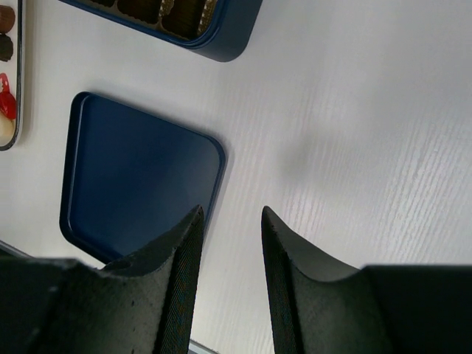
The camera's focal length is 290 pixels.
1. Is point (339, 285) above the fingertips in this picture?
No.
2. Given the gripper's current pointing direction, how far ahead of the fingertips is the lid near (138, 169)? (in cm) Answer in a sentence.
The gripper's remaining advance to be level with the lid near (138, 169) is 11.6 centimetres.
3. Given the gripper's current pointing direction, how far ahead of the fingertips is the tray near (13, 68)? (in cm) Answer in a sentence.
The gripper's remaining advance to be level with the tray near (13, 68) is 23.4 centimetres.
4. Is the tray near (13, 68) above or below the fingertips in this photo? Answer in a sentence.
In the photo, the tray near (13, 68) is above the fingertips.
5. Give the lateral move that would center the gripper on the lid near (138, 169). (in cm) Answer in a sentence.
To line the gripper up with the lid near (138, 169), it needs to move 10.1 centimetres to the left.
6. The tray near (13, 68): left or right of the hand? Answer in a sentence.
To bring the tool in line with the tray near (13, 68), nudge it left.
